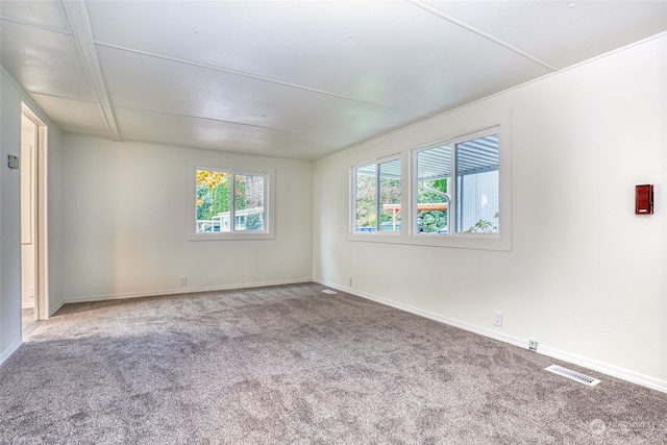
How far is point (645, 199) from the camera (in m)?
2.355
